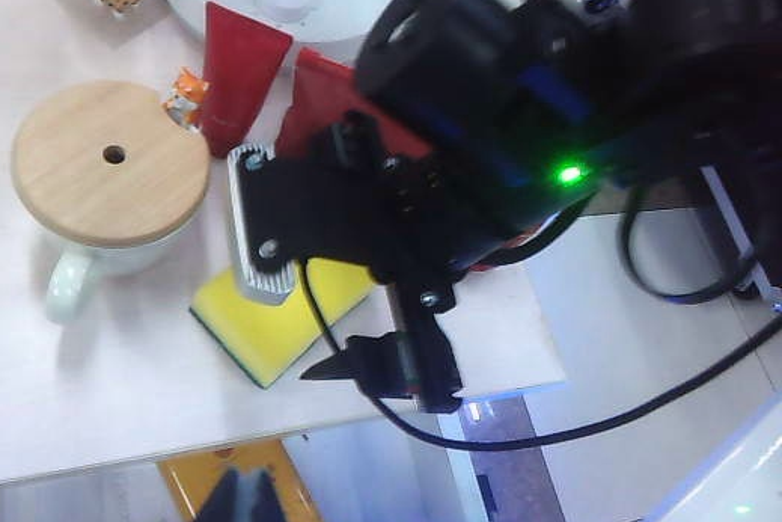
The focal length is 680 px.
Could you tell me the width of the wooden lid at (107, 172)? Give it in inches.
4.0 in

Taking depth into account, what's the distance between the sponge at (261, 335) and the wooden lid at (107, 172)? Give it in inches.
5.0 in

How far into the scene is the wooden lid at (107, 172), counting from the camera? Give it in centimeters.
36.8 cm

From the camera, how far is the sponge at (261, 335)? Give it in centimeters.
40.2 cm

